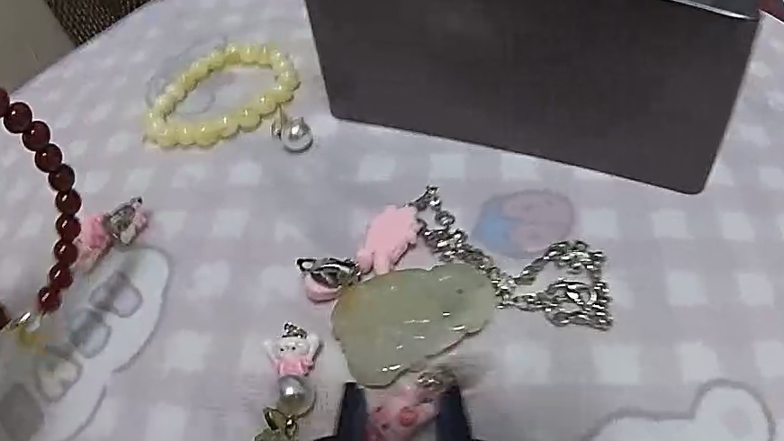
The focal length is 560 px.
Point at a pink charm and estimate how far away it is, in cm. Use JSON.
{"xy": [392, 232], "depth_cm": 16.5}
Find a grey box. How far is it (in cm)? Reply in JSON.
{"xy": [577, 29], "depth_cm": 13.9}
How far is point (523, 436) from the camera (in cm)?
12.8
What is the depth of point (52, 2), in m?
0.694
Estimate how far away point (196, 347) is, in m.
0.153
